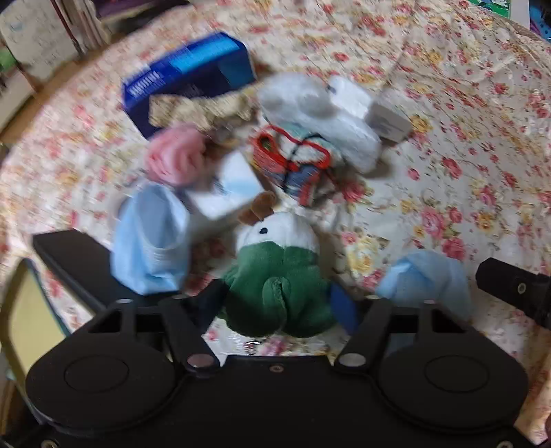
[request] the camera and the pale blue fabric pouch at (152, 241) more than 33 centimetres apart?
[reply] No.
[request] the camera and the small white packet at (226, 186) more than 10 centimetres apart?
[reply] Yes.
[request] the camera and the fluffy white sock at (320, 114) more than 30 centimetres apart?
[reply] No.
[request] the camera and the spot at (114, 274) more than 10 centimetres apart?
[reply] Yes.
